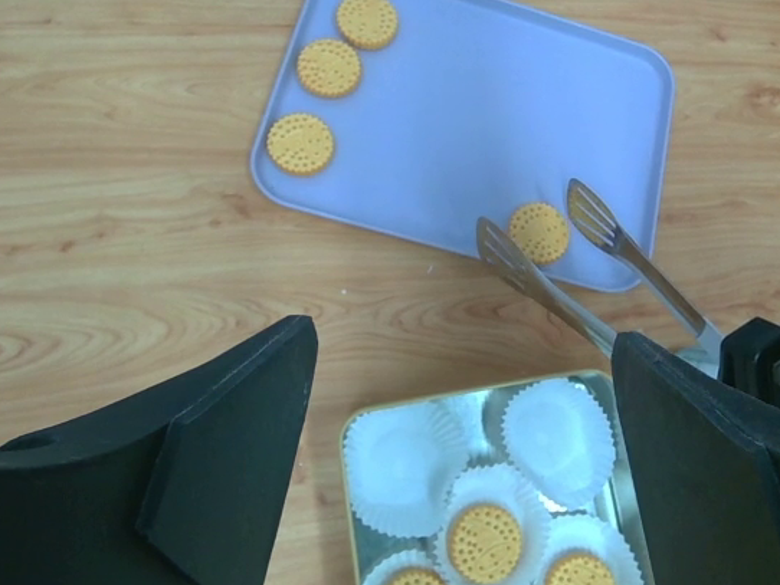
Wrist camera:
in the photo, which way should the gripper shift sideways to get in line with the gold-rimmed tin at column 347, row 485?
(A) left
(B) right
A
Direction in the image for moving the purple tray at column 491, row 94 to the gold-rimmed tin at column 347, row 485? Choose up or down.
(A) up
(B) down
B
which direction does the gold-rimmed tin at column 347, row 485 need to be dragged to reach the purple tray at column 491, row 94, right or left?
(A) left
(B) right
B
